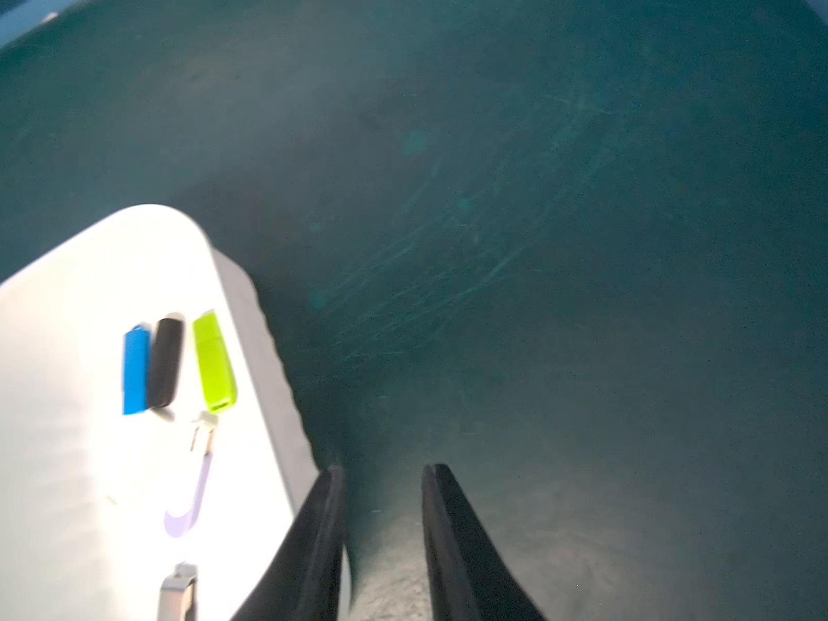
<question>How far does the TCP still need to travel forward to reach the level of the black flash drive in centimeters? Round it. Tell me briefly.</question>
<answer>The black flash drive: 13 cm.</answer>
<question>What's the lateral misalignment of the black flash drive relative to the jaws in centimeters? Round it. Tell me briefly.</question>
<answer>My estimate is 14 cm left.</answer>
